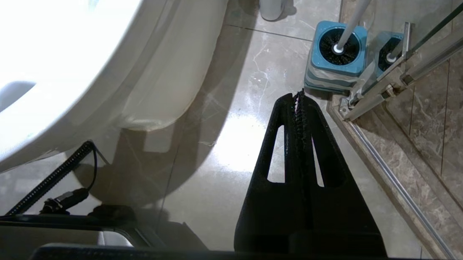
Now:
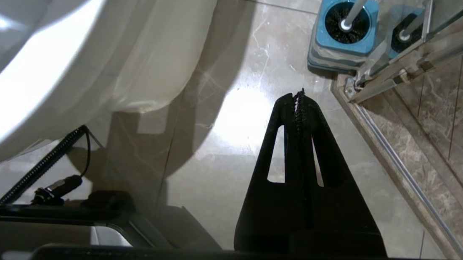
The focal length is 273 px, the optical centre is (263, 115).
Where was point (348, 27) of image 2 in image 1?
[340, 50]
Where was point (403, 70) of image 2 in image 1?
[389, 86]
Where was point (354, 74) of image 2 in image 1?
[348, 95]
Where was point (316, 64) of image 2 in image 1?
[313, 85]
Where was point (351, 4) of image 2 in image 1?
[342, 30]
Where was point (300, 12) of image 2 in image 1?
[297, 40]
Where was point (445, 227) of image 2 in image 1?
[442, 242]
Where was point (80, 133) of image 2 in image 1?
[87, 150]
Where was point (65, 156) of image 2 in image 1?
[71, 173]
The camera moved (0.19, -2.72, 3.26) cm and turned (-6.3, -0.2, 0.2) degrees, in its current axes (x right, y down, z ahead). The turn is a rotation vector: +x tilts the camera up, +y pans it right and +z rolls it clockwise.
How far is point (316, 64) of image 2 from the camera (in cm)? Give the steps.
Same point in image 1: (313, 85)
Lens distortion: small
Corrected for the turn = (313, 85) rotated by (6.3, 0.2, -0.2) degrees = (315, 54)
Parallax in y = 54 - 64 = -10 px
Pixels from centre = 54 - 115 = -61 px
Depth = (focal length * move down - pixels from centre * move ahead) / parallax = (273 * (-2.72) - (-61) * 3.26) / (-10) = (-742.56 - (-198.86)) / (-10) = -543.7 / (-10) = 54.4 cm
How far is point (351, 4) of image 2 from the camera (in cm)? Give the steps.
Same point in image 1: (342, 30)
Lens distortion: small
Corrected for the turn = (342, 30) rotated by (6.3, 0.2, -0.2) degrees = (346, -5)
Parallax in y = -5 - 4 = -9 px, too small to triangulate
Estimated depth ~ 46.7 cm
